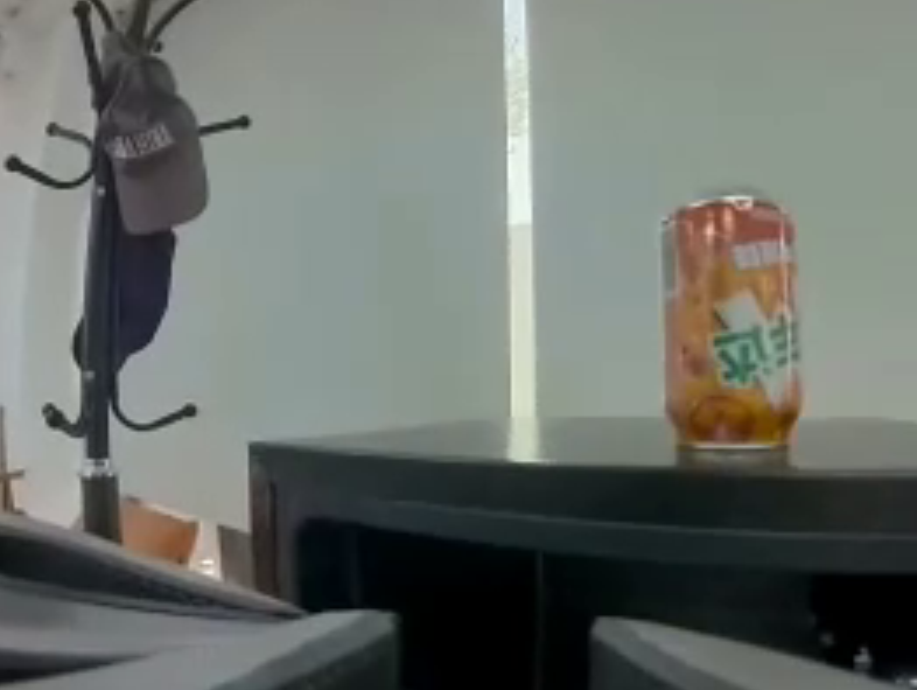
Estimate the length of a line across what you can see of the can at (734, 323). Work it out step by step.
Actual span ≈ 5.8 cm
Edge pixels: (666, 323), (799, 323)
Span in the image = 799 − 666 = 133 px
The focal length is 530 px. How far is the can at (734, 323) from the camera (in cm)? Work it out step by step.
Depth = focal length × actual span / span in the image = 530 × 5.8 / 133 = 23.1 cm
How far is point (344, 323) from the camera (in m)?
0.98
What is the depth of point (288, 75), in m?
1.11
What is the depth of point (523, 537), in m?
0.20
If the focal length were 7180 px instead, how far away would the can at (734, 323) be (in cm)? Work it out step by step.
Depth = focal length × actual span / span in the image = 7180 × 5.8 / 133 = 313.1 cm
